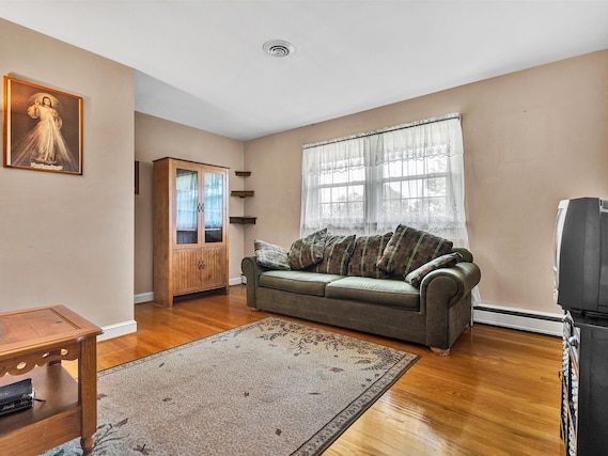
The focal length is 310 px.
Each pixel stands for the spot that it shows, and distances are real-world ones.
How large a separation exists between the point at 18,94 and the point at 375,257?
3469mm

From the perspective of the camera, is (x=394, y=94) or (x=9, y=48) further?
(x=394, y=94)

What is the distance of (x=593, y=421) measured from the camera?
1054mm

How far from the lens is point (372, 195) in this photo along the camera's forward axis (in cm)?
402

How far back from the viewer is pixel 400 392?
1.94 m

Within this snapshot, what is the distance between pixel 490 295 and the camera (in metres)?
3.25

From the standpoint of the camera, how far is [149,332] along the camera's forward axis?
291 cm

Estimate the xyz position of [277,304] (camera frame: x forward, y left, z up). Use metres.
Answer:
(3.51, 0.31, -0.87)

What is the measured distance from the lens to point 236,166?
5.36 meters

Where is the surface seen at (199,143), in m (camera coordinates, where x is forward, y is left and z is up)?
(4.74, 1.63, 1.30)

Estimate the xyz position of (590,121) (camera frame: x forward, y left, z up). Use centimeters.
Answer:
(278, -244, 91)

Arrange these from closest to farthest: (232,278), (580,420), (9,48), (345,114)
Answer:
(580,420) → (9,48) → (345,114) → (232,278)

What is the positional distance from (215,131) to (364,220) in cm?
275

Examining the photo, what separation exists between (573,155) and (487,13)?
5.02 ft

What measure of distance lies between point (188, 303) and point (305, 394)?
8.56 ft

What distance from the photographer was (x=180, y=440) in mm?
1436

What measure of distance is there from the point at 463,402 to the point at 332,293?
4.72 ft

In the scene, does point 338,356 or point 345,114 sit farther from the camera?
point 345,114

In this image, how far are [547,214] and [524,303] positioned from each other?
871 millimetres

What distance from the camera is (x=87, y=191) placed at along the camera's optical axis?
262 centimetres

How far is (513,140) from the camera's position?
3.12 m

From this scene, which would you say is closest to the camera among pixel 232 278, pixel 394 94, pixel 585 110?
pixel 585 110

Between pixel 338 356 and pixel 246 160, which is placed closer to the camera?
pixel 338 356
